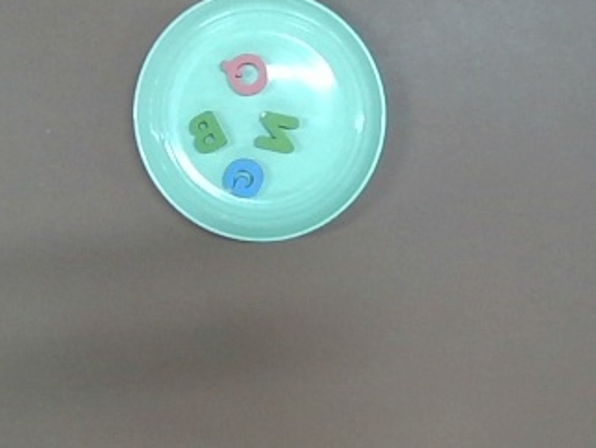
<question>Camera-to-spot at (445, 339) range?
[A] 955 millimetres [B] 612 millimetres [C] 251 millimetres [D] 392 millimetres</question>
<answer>B</answer>
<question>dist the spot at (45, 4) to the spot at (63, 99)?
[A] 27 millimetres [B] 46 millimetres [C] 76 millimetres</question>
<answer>C</answer>
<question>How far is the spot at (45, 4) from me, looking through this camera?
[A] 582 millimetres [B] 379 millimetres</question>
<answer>A</answer>
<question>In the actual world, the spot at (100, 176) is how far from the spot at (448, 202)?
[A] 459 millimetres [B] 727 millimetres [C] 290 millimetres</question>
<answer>C</answer>
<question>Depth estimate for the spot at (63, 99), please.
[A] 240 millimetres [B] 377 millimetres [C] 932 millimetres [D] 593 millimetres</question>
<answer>D</answer>
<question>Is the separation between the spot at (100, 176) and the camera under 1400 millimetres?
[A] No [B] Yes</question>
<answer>B</answer>
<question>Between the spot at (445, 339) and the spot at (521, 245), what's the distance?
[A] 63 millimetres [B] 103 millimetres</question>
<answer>B</answer>
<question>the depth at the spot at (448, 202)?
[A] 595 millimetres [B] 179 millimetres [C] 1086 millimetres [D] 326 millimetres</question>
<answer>A</answer>
